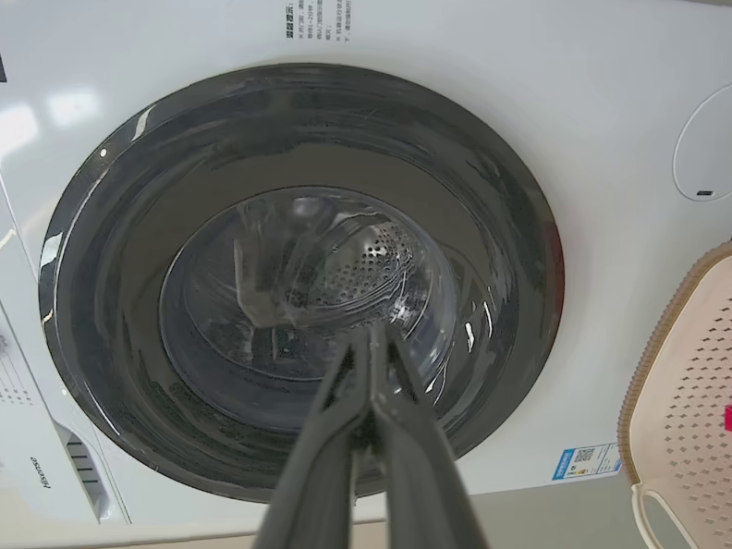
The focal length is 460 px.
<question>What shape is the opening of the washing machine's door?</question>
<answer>It is round.</answer>
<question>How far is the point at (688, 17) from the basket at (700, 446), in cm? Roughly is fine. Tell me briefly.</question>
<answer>That's roughly 40 centimeters.</answer>
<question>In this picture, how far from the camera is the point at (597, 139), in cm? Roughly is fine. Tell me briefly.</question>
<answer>Roughly 37 centimeters.</answer>
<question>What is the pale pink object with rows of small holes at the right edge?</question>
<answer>It is a plastic basket with a handle.</answer>
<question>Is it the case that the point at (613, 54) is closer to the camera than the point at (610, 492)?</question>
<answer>Yes.</answer>
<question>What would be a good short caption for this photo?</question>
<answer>Gripper facing a front-loading washing machine</answer>
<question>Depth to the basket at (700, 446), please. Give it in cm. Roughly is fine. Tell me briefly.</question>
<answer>Maybe 45 centimeters.</answer>
